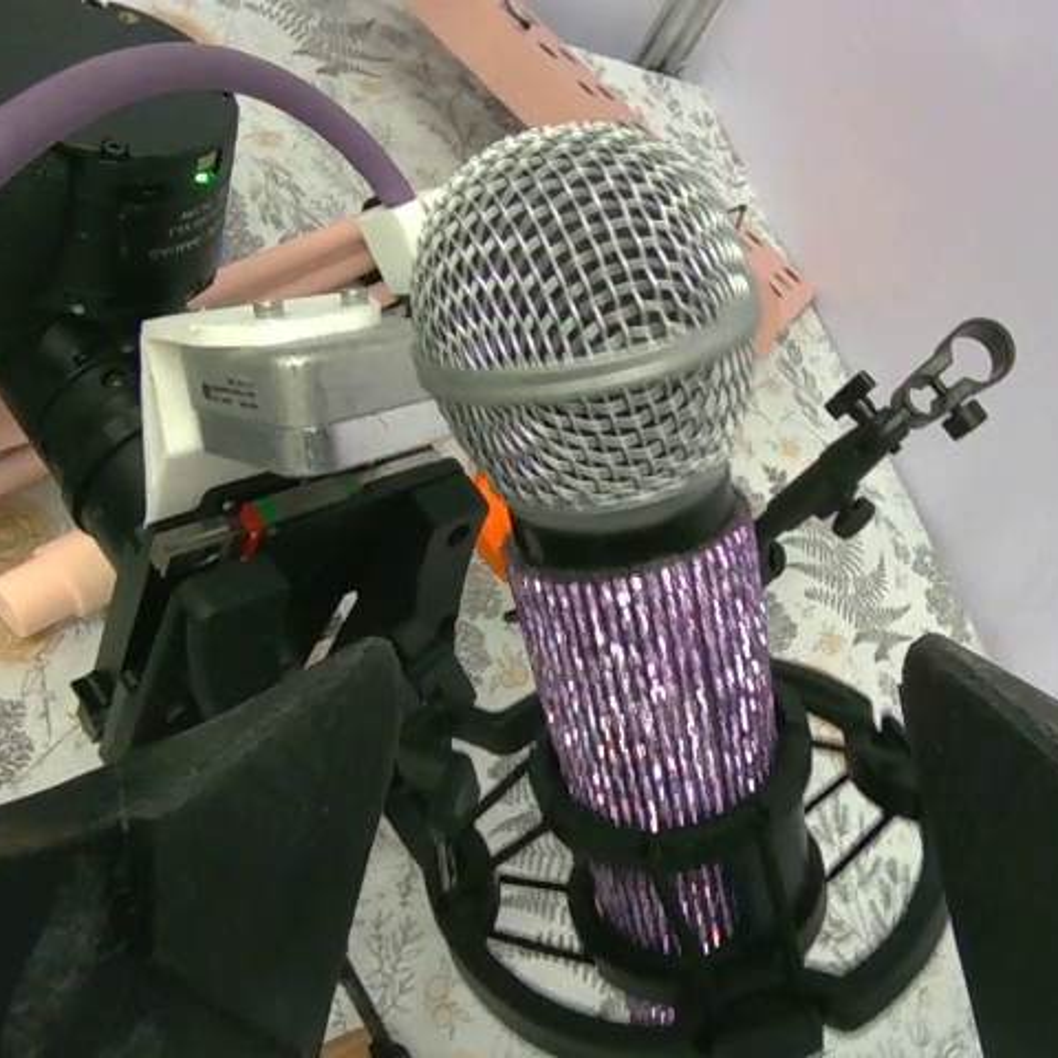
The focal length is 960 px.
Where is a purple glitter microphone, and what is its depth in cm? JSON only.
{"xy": [585, 287], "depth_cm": 12.3}
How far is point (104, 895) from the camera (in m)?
0.071
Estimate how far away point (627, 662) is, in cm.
14.7
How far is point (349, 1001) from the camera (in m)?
0.360
